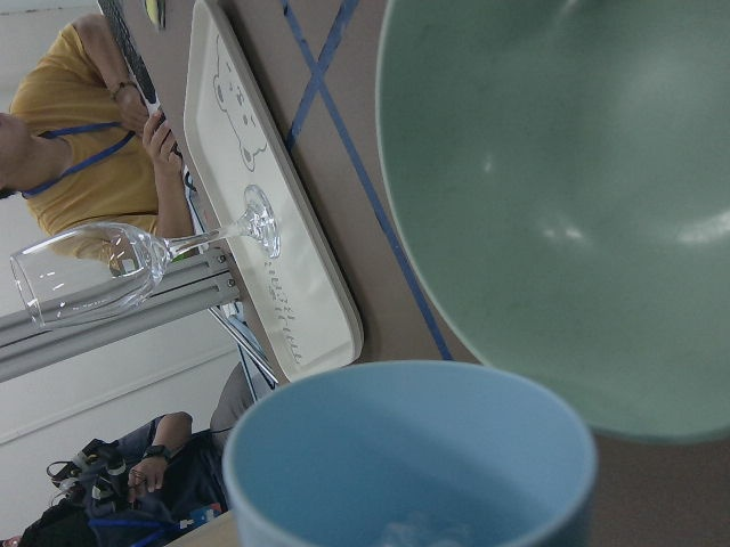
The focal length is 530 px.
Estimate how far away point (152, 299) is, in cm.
60.9
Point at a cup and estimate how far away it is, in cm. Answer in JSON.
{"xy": [464, 455], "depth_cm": 16.0}
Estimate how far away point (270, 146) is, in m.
0.377
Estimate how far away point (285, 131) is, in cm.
38.0
